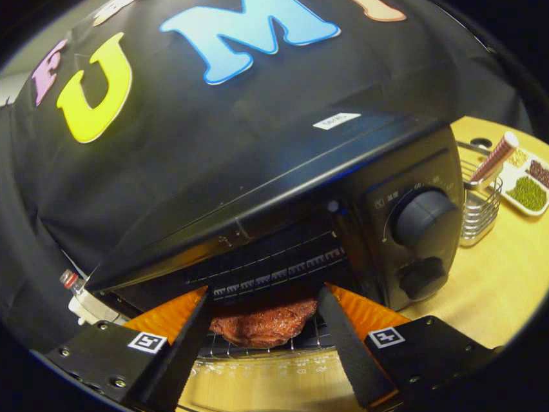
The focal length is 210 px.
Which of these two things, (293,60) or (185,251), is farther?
(293,60)

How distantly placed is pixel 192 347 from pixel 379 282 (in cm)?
12.2

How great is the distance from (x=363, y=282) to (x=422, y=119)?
0.384 ft

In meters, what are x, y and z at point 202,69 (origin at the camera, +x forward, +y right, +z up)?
(0.332, -0.149, 0.330)

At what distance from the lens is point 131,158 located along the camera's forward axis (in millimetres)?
422

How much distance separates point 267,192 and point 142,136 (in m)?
0.47

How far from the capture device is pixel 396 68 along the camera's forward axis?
313 millimetres

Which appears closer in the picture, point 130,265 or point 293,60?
point 130,265

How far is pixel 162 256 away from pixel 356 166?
107mm

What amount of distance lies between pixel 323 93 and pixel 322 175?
1.276 ft

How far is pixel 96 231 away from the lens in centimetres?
50.2

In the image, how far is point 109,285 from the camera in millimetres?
122

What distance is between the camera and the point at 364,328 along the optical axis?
0.08 metres

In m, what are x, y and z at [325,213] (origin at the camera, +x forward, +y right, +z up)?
(0.087, 0.022, -0.004)

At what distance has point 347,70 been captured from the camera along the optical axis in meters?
0.33

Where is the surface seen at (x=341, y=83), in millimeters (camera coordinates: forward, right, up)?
(350, 147, 291)

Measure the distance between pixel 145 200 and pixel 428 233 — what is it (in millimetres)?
600

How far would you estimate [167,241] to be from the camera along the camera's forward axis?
4.23 inches

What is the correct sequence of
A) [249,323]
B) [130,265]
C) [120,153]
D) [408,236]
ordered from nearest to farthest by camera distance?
[408,236]
[130,265]
[249,323]
[120,153]

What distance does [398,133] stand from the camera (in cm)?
7.6

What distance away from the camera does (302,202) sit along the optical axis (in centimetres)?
8.2

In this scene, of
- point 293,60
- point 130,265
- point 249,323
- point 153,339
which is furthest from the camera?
point 293,60

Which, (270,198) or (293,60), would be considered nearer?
(270,198)
